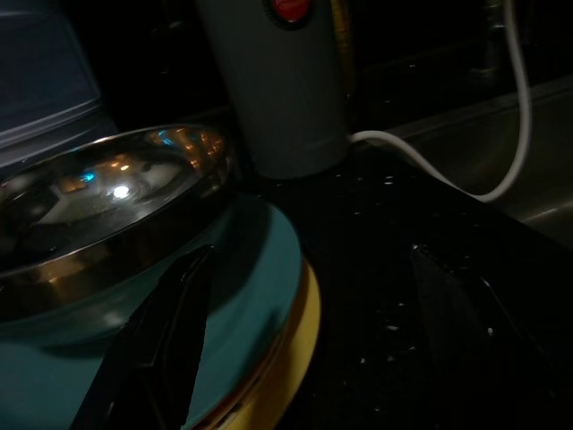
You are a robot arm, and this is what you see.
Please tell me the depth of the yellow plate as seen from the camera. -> 6.3 inches
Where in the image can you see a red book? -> not in frame
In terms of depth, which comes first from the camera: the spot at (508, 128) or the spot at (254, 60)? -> the spot at (254, 60)
